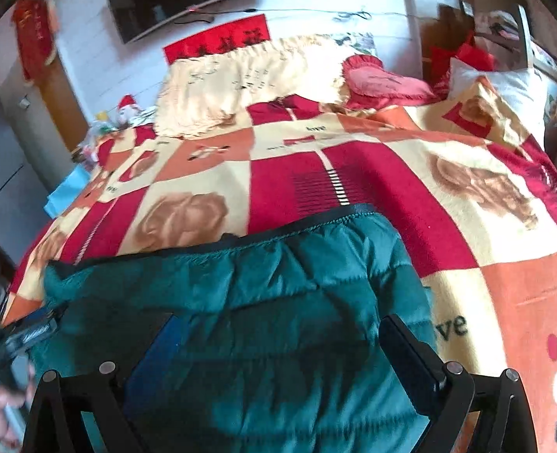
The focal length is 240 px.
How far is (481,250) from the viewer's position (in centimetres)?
20.5

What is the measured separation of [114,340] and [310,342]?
0.134 meters

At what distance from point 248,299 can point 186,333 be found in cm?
4.7

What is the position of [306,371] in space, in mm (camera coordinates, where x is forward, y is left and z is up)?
(105, -15, -73)

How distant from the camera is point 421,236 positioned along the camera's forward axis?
0.235 m

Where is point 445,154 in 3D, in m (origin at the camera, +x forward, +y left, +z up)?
(0.351, -0.307, 0.142)

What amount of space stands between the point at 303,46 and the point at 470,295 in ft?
3.336

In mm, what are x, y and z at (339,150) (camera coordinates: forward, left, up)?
(421, -114, 143)

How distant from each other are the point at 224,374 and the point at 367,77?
3.011ft

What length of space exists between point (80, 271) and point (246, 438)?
0.711 ft

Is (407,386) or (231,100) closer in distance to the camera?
(407,386)

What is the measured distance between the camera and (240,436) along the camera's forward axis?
0.086 m

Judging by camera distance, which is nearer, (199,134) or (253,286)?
(253,286)

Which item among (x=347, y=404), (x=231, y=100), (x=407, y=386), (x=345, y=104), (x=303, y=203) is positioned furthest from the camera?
(x=231, y=100)

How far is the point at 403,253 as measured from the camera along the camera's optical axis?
0.147 metres

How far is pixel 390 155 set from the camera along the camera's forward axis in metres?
0.373

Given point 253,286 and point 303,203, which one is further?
point 303,203

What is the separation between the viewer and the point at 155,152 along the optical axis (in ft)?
2.329

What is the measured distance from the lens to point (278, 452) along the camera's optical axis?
7.9 cm

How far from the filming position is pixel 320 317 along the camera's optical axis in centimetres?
12.2

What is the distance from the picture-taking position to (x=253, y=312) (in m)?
0.135

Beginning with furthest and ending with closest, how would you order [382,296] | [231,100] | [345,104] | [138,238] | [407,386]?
[231,100], [345,104], [138,238], [382,296], [407,386]

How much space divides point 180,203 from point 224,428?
1.288 ft
